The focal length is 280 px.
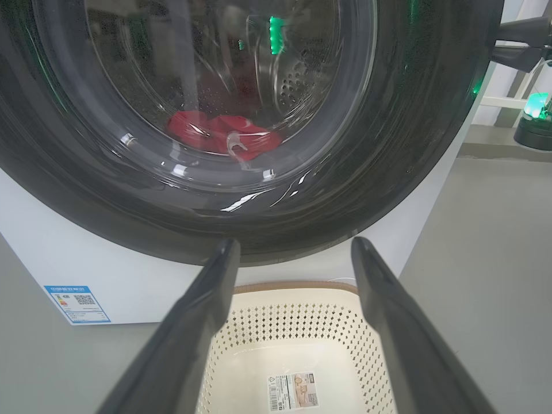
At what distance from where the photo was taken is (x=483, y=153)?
4.015ft

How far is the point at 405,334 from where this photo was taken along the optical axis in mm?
69

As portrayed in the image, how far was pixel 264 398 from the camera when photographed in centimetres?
46.3

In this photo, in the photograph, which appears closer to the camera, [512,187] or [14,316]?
[14,316]

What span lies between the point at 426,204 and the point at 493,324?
1.301 feet

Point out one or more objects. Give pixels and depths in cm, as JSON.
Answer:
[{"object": "washing machine door", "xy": [416, 144], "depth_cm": 28.2}, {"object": "clothes", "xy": [220, 133], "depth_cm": 40.4}]

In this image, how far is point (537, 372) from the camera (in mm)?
489

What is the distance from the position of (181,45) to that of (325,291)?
0.423 m

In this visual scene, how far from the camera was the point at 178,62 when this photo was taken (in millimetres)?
352

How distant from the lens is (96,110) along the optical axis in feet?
1.037

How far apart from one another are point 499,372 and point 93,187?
28.72 inches

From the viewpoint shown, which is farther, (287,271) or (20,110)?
(287,271)

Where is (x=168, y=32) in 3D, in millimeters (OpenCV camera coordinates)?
(-126, -205, 329)

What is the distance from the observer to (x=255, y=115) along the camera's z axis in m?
0.393

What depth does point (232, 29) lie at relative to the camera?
12.90 inches

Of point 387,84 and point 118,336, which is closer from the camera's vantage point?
point 387,84

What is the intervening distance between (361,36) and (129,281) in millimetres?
476

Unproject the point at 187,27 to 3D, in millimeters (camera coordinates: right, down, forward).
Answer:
(-103, -209, 326)
